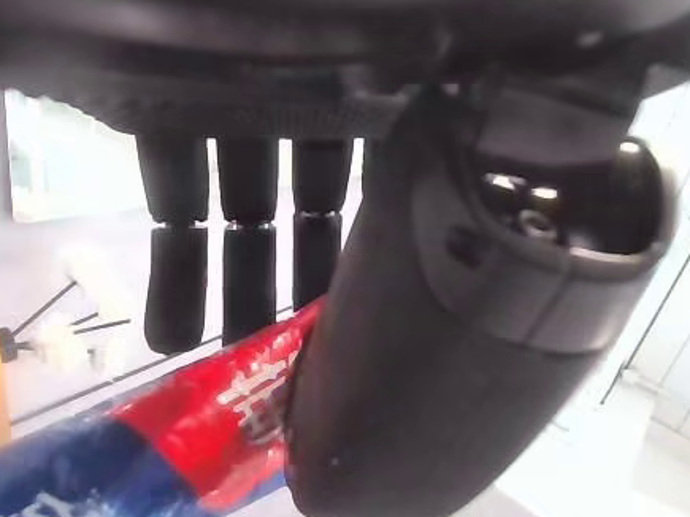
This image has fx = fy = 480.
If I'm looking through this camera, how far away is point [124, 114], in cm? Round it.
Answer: about 6 cm
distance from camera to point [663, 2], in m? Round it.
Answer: about 0.05 m
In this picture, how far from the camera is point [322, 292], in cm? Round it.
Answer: about 14 cm
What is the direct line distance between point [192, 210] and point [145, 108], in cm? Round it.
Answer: about 8 cm
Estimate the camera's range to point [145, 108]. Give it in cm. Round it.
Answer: about 6 cm
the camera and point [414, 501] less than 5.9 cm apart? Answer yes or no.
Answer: no
